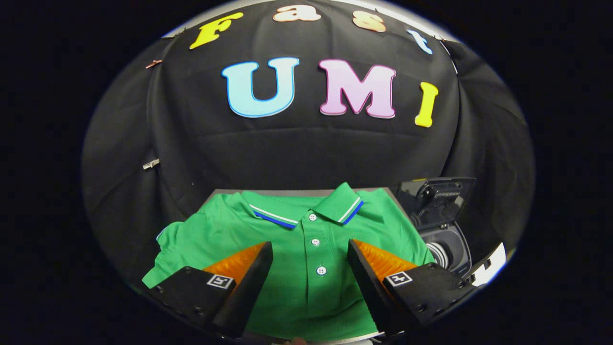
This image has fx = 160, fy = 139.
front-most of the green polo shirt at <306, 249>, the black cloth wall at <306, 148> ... the green polo shirt
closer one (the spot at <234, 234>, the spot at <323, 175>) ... the spot at <234, 234>
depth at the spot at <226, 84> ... 47cm
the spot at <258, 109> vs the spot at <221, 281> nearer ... the spot at <221, 281>
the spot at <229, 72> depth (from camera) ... 43cm
